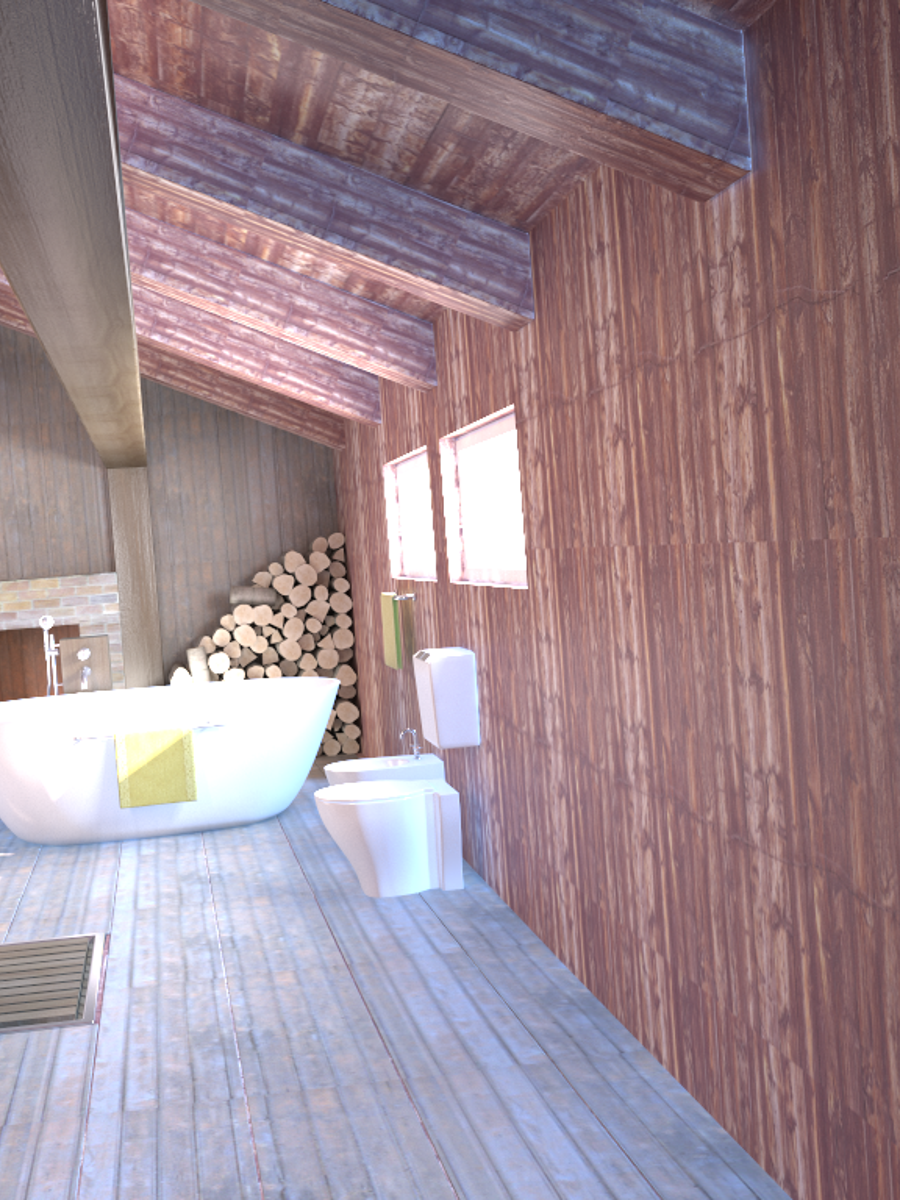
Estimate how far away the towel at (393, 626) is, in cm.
675.1
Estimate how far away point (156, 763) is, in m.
6.525
